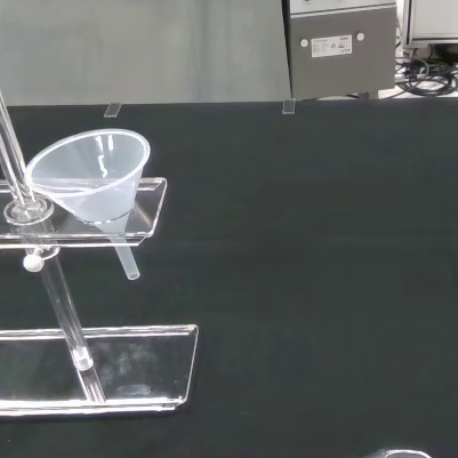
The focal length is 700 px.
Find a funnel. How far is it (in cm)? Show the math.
Pixel: (90, 175)
Opposite edges: (48, 146), (136, 190)
Size in pixels = √((136 − 48)² + (190 − 146)²) = 98 px
Actual size ≈ 7.6 cm
Depth = focal length × actual size ÷ size in pixels = 700 × 7.6 ÷ 98 = 54.3 cm
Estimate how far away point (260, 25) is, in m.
1.73
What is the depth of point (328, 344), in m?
0.67
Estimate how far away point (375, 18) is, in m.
1.58
